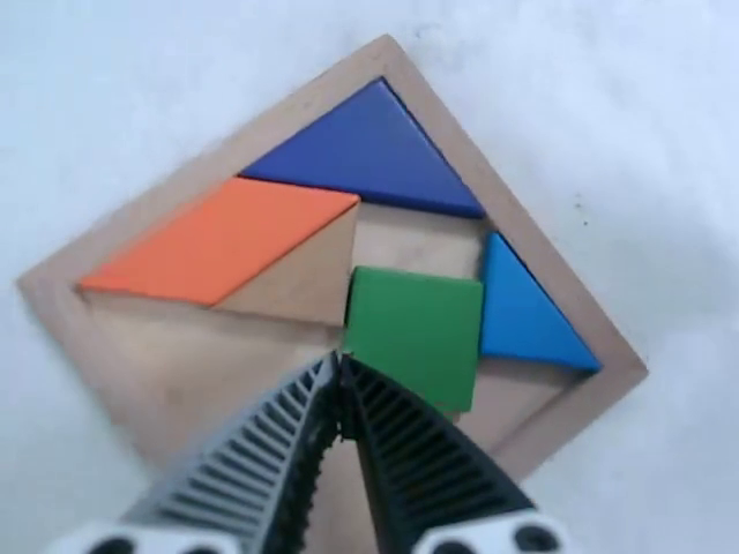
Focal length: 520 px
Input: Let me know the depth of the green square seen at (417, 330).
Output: Around 13.6 centimeters.
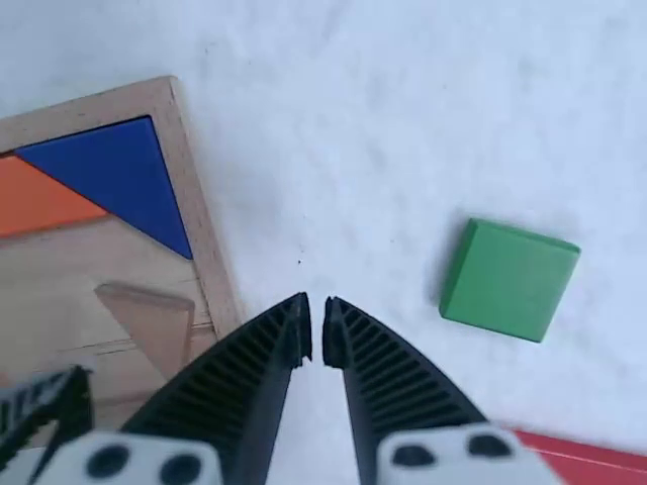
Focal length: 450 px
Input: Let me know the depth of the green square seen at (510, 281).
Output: Around 15.1 centimeters.
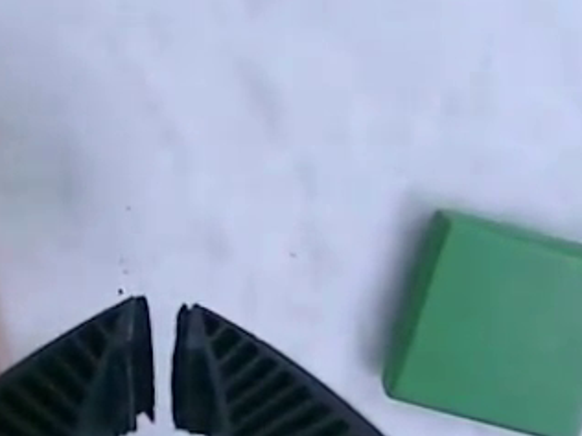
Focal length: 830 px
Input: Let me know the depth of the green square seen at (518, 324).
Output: Around 15.3 centimeters.
